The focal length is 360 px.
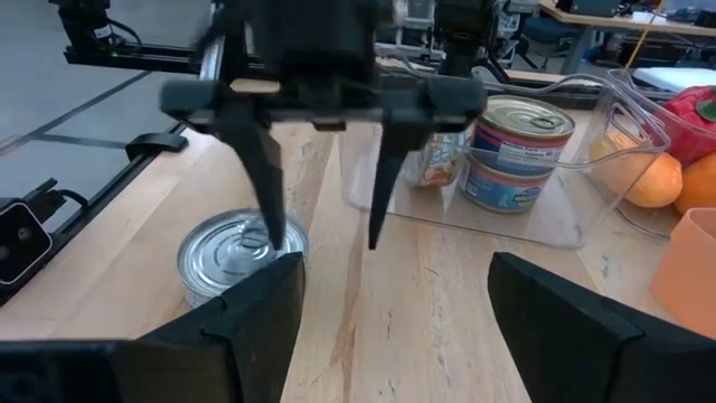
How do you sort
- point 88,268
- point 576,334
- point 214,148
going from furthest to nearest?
point 214,148, point 88,268, point 576,334

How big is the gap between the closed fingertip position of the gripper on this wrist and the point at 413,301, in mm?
178

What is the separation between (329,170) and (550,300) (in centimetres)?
36.7

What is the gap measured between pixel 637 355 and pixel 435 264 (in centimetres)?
25.6

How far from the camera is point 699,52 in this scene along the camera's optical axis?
1879 millimetres

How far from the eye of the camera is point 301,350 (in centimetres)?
23.8

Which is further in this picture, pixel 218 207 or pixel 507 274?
pixel 218 207

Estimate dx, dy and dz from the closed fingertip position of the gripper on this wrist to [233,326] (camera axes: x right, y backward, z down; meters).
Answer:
(-0.032, 0.047, 0.003)

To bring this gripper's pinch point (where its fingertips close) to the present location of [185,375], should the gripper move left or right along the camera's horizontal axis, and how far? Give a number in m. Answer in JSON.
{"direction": "left", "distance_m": 0.033}

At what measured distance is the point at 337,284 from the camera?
11.32 inches

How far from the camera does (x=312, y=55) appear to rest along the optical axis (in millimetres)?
190

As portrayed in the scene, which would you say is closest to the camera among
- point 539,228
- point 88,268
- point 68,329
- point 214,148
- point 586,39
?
point 68,329

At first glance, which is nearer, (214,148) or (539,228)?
(539,228)

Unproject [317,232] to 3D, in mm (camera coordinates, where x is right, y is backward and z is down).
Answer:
(-39, -339, 26)

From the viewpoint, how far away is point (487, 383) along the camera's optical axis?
22.4cm

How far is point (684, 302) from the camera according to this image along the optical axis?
0.889 ft

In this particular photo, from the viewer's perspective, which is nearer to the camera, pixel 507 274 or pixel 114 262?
pixel 507 274

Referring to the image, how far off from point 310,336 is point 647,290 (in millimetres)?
278

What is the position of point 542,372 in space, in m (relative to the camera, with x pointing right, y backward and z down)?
(0.040, -0.079, 0.037)

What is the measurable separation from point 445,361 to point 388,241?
4.81 inches

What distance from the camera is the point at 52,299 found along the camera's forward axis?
25.7 centimetres

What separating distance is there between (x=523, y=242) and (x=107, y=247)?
1.199ft

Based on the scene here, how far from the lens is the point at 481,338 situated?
251 mm

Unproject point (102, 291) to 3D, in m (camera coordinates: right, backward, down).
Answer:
(-0.189, -0.265, 0.064)

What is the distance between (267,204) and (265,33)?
9.6 cm

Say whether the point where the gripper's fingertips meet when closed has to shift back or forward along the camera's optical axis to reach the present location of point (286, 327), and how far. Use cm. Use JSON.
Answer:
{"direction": "back", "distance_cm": 2.2}

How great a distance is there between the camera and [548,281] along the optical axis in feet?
0.269
